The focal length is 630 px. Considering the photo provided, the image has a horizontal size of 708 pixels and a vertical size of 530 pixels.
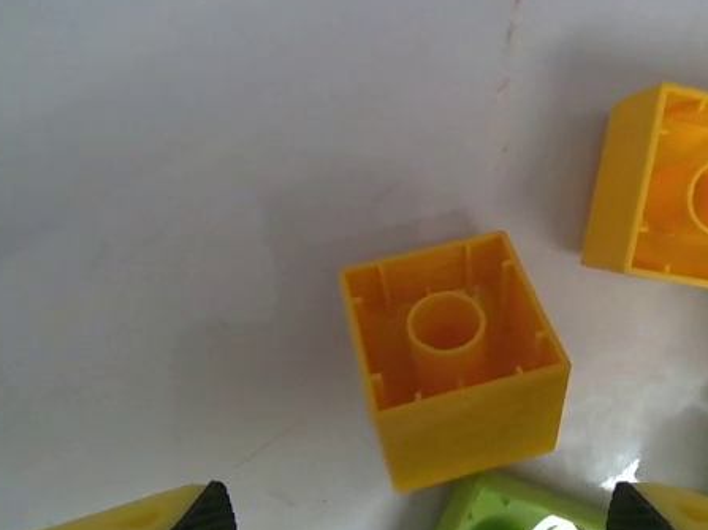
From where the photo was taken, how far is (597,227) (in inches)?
4.42

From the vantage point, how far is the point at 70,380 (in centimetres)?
12.0

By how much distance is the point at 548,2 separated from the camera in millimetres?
117

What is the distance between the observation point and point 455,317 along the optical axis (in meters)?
0.109

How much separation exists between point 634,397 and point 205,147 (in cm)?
9.8

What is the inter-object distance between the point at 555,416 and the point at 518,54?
6.8 centimetres

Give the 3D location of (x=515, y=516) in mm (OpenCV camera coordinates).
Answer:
(31, 48, 114)

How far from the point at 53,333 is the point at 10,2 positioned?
5.9 centimetres

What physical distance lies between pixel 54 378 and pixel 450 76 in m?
0.093

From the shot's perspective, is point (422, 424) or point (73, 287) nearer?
point (422, 424)

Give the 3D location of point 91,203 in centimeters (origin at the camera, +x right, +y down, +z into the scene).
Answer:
(-4.8, -1.1, 11.8)

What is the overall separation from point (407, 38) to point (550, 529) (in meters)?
0.098

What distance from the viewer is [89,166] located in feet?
0.385

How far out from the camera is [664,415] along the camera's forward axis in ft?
0.405

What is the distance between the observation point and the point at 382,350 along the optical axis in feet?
0.383

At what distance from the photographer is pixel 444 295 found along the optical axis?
10.7 cm

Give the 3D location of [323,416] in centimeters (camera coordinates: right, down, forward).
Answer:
(-0.6, 3.0, 12.2)

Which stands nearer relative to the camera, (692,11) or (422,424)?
(422,424)

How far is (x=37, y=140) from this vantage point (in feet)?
0.384

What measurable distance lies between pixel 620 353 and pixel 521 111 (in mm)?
53
